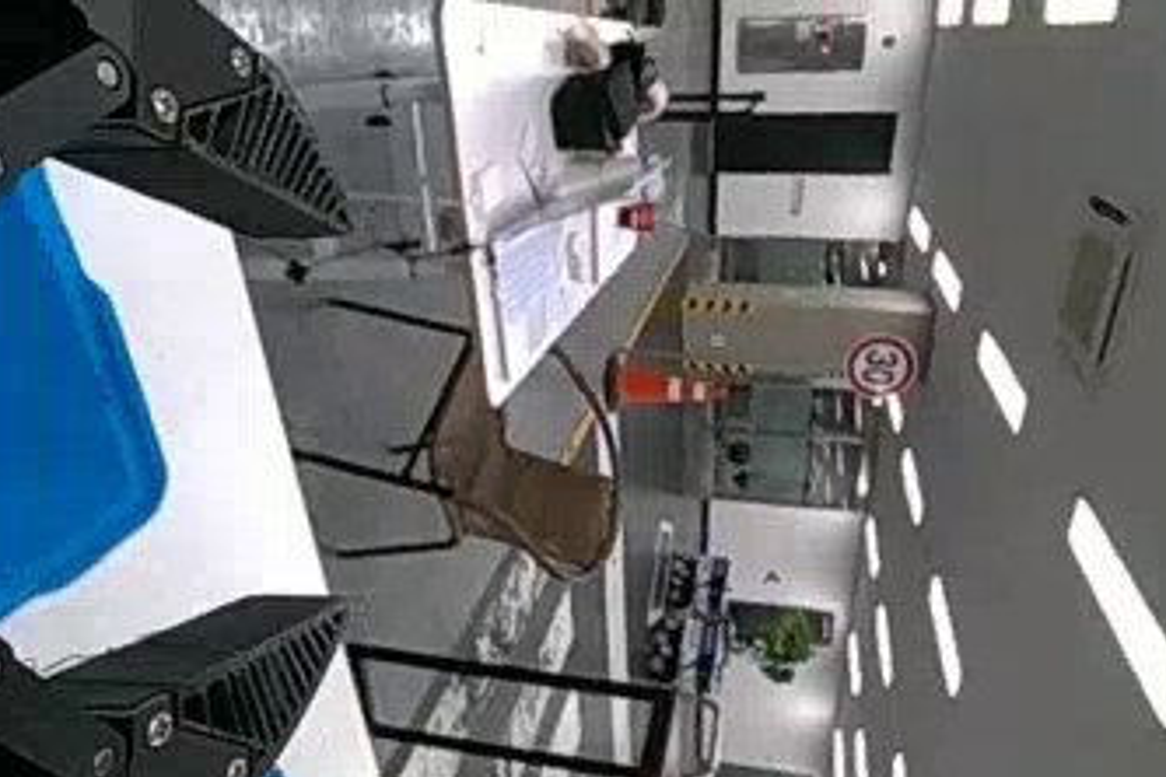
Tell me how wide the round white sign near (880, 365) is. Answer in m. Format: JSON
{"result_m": 0.44}
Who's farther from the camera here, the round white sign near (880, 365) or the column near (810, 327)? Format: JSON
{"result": "column"}
